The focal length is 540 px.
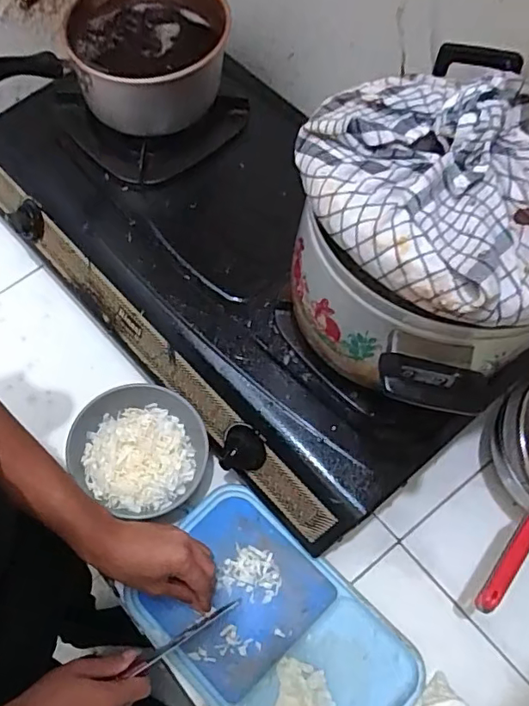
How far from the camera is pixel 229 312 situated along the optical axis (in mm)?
628

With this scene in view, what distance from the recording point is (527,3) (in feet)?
1.871

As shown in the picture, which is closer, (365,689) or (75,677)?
(75,677)

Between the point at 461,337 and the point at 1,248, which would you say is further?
the point at 1,248

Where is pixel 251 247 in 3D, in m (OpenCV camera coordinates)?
(-0.025, -0.115, 0.674)

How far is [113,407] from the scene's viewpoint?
63.5 cm

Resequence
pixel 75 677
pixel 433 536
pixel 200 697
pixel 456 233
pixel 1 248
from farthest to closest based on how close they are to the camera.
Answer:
pixel 1 248 → pixel 433 536 → pixel 200 697 → pixel 75 677 → pixel 456 233

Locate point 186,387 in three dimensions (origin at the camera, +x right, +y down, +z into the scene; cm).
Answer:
(-9.9, 4.7, 62.9)

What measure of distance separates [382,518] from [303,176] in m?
0.417

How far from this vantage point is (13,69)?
572mm

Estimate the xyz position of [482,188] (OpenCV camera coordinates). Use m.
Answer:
(0.137, -0.101, 0.411)

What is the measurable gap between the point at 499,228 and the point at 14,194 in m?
0.594

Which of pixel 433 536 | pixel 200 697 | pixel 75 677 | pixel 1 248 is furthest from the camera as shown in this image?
pixel 1 248

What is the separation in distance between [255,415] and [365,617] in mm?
260

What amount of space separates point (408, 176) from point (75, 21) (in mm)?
517

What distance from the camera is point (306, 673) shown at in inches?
21.56

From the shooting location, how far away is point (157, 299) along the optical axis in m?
0.630

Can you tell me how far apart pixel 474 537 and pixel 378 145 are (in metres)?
0.463

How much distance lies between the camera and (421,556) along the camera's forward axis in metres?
0.640

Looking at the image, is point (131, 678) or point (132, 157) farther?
point (132, 157)

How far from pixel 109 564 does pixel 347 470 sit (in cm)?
25.7

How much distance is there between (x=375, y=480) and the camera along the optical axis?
554mm

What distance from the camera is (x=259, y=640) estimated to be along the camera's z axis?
1.777 ft
